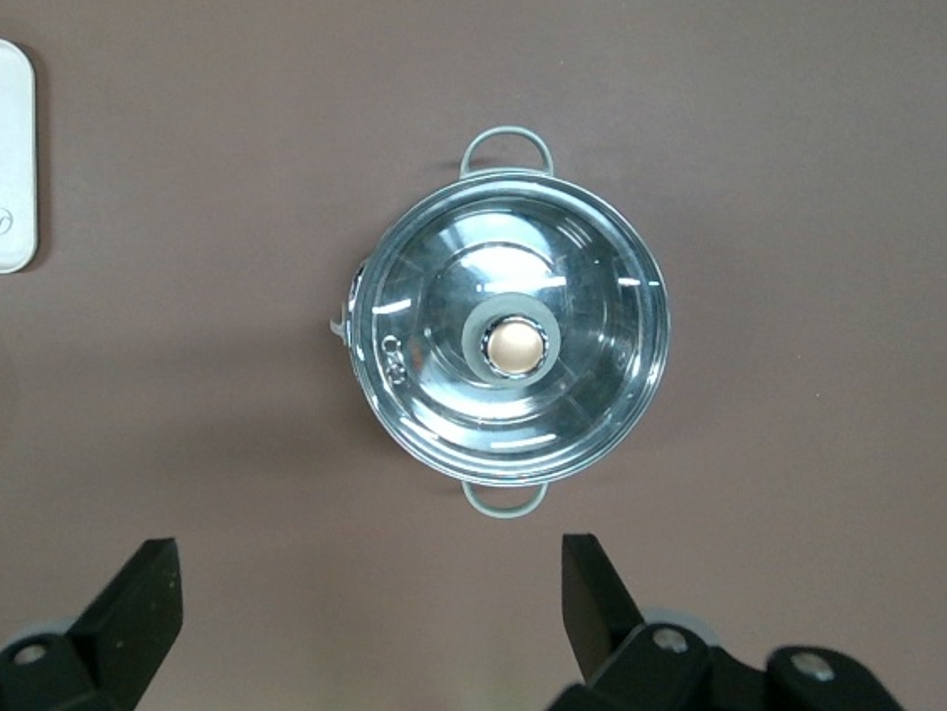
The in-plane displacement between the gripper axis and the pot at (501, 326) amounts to 7.6 cm to the right and 1.4 cm up.
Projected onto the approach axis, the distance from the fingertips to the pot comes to 30.1 cm.
